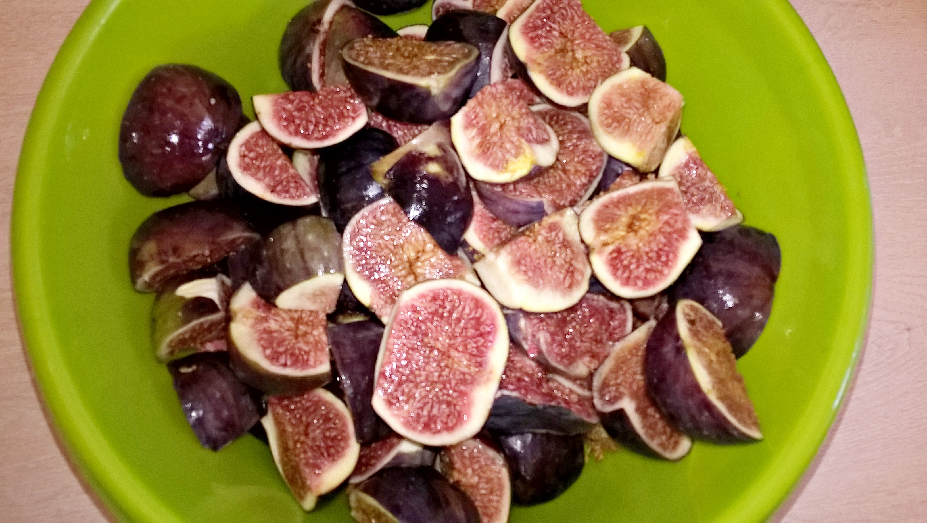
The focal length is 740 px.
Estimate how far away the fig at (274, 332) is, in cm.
29.8
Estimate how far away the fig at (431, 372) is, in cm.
28.6
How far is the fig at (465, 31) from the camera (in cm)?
30.8
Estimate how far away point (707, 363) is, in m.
0.29
